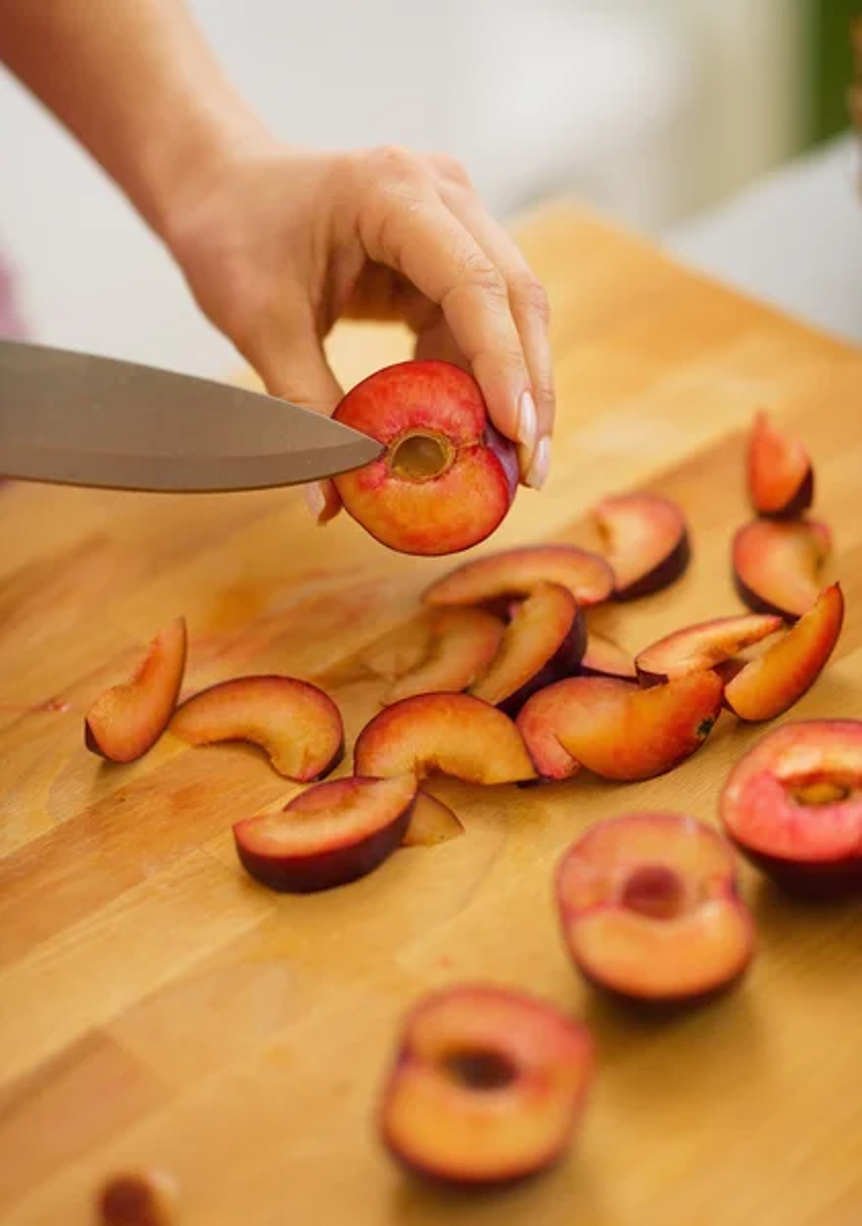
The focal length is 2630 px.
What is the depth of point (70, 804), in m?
0.65
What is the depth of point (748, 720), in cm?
65.1
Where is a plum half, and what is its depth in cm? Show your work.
Pixel: (485, 1086)
Endpoints: (387, 1147), (585, 1026)
Apparent size = √((585 - 387)² + (1147 - 1026)²) = 232 px
True size ≈ 4.8 cm
Distance = focal length · true size / apparent size = 2630 · 4.8 / 232 = 54.4 cm
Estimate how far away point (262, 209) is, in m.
0.71
